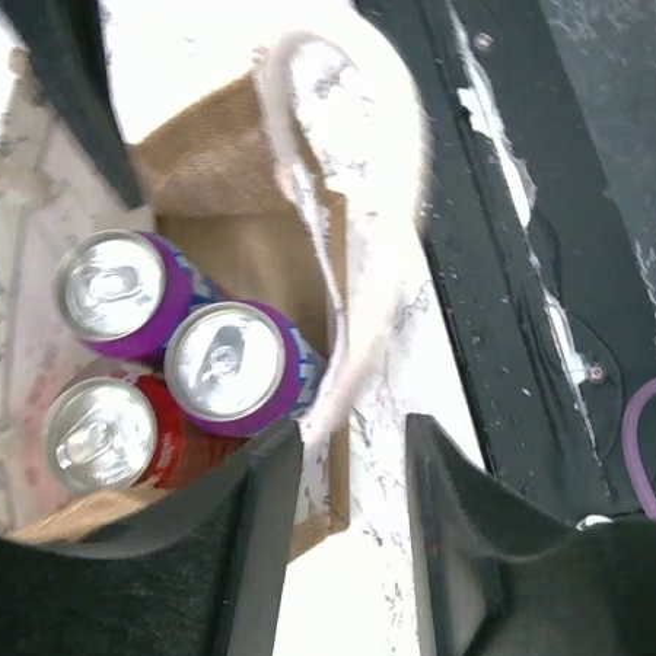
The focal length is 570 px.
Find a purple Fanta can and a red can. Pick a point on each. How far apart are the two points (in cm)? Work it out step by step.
Purple Fanta can: pixel (127, 287), depth ≈ 26.6 cm
Red can: pixel (117, 430), depth ≈ 25.4 cm
Gap in the image plane ≈ 6.5 cm
Depth gap = 26.6 − 25.4 = 1.2 cm
Distance = √(gap in the image plane² + depth gap²) = √(6.5² + 1.2²) = 6.6 cm
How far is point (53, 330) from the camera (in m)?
0.28
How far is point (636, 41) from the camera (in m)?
0.39
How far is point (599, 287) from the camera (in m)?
0.36
